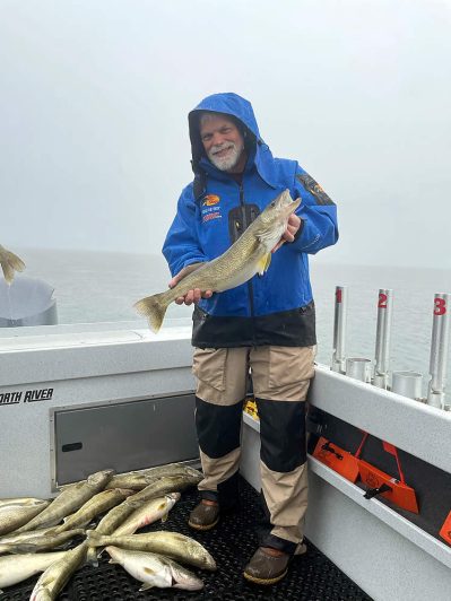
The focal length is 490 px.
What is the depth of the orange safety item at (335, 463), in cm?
234.8
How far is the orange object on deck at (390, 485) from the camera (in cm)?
205.5
